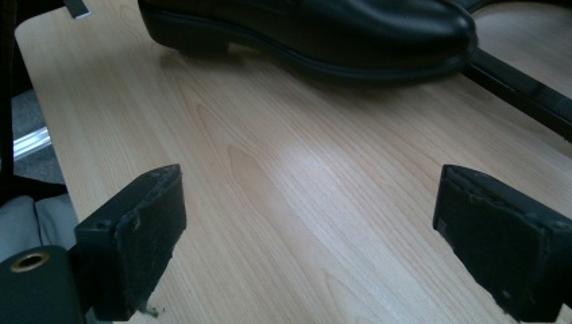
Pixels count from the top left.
How far away does the spot at (499,45) sit from the point where this was shot? I need it in cm. Answer in a sentence.
It's 30.7 cm away.
What is the true 3D distance from the spot at (302,209) to the spot at (441,54)? I need it in cm. Tell me briefly.
approx 15.5 cm
Can you tell how far the spot at (302,209) is from the camera? I need it in cm. Answer in a sentence.
I'd estimate 21.9 cm.
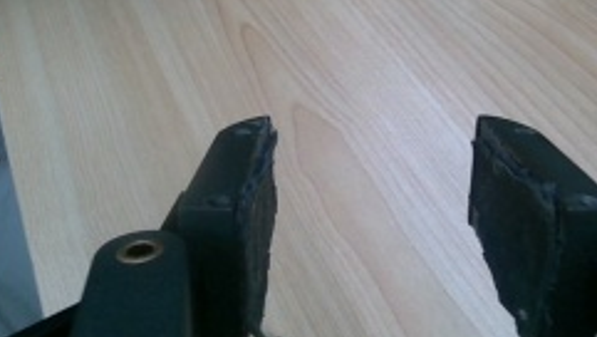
How far away does the spot at (33,229) sit from the point where this was shot? I need it in cm. Answer in a sentence.
It's 23.5 cm away.
What is the true 3D distance from the spot at (380,58) to the spot at (164,256)? I need it in cm. Tell me briefly.
approx 19.7 cm
Can you tell how far the spot at (164,256) is from the camera? I need it in cm. Answer in a sentence.
I'd estimate 7.0 cm.
